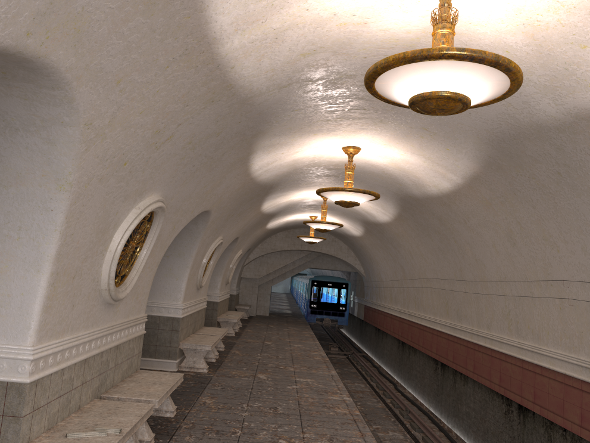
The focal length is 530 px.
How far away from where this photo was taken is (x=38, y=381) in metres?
4.03

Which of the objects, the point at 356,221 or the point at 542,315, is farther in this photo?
the point at 356,221

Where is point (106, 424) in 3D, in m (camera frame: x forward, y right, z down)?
(4.58, -1.63, 1.75)

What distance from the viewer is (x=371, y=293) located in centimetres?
2170

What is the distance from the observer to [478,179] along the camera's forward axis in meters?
7.39

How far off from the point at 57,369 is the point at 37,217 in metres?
1.34

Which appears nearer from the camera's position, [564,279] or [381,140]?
[564,279]

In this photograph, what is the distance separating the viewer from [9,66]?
8.95ft

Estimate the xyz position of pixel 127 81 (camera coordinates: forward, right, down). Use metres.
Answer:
(3.37, -1.07, -0.89)

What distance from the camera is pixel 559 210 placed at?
20.4ft

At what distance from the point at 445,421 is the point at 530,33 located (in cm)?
972

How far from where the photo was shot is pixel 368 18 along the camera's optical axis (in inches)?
163

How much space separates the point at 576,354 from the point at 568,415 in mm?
796

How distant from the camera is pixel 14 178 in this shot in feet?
12.0

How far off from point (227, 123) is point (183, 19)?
231 centimetres

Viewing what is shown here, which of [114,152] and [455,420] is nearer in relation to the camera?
[114,152]

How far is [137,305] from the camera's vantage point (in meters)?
6.66

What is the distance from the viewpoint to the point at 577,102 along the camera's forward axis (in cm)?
459

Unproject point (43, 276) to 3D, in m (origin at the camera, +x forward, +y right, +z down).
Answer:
(3.91, -1.86, 0.41)

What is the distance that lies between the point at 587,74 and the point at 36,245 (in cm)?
444

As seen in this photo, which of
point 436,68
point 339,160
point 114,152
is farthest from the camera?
point 339,160

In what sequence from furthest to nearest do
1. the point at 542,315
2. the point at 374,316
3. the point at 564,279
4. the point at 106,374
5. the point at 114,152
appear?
the point at 374,316 → the point at 542,315 → the point at 564,279 → the point at 106,374 → the point at 114,152

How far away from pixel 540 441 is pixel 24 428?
681 centimetres
